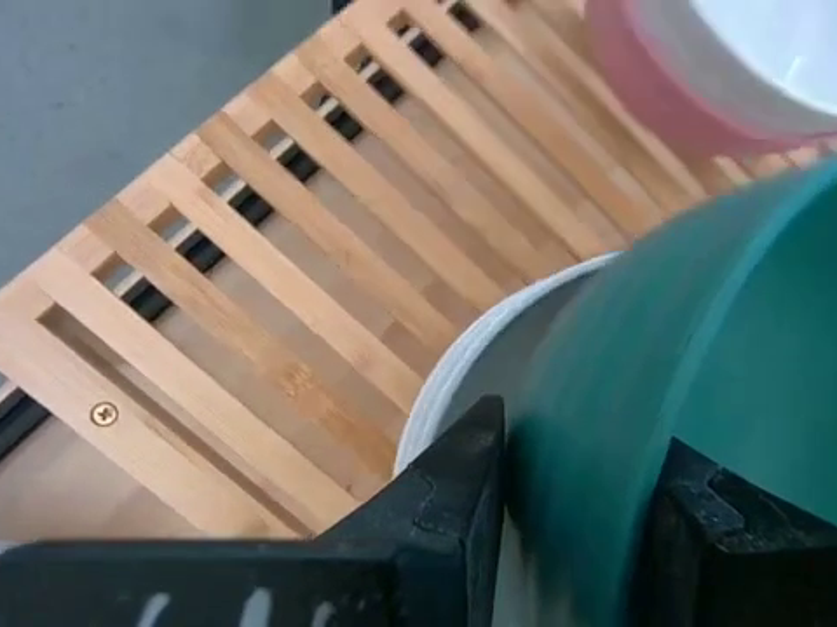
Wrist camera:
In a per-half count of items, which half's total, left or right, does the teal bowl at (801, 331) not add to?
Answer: Left.
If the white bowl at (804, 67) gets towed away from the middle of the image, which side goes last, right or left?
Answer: Left.
